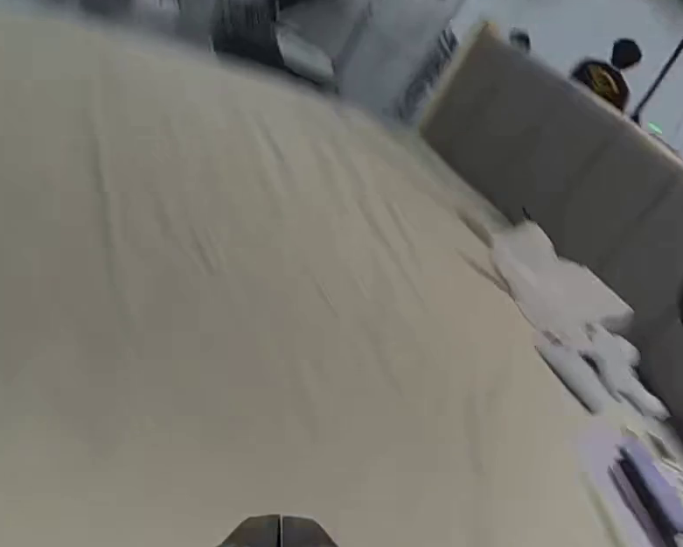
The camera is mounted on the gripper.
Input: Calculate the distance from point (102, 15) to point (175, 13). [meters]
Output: Somewhere around 0.500 m.
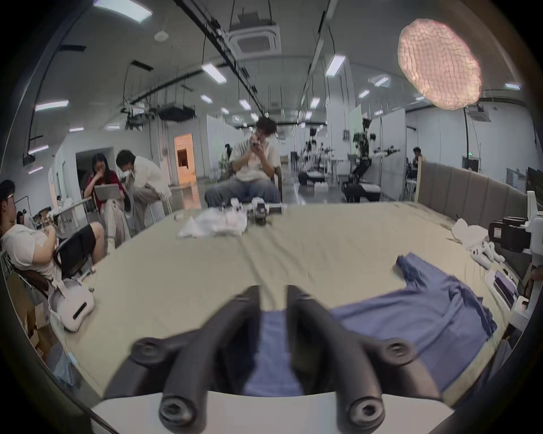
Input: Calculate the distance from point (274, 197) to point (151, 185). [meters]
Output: Somewhere around 1.493 m.
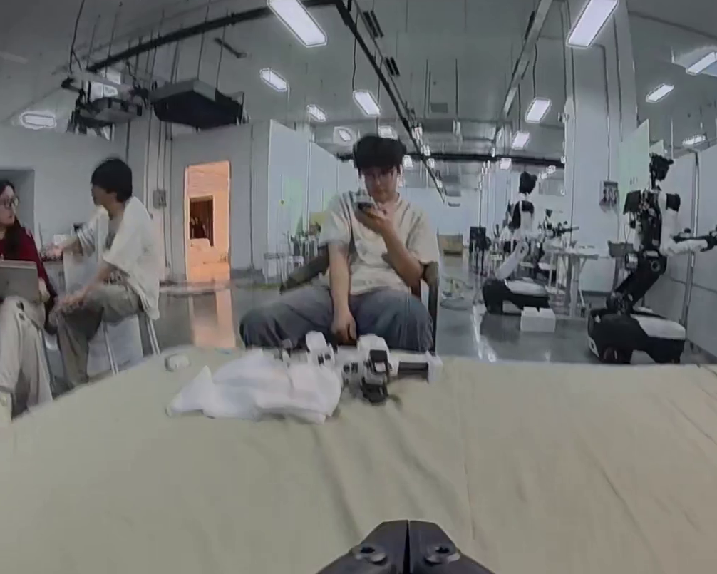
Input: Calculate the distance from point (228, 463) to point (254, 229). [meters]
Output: Somewhere around 7.163 m.
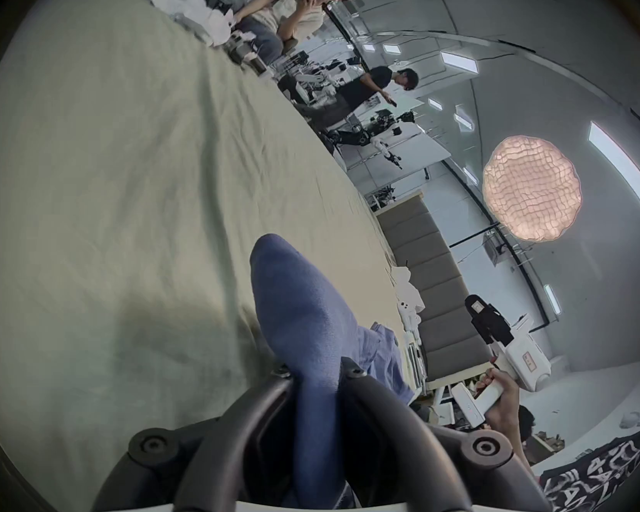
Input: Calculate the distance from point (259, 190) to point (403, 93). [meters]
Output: Somewhere around 6.703 m.
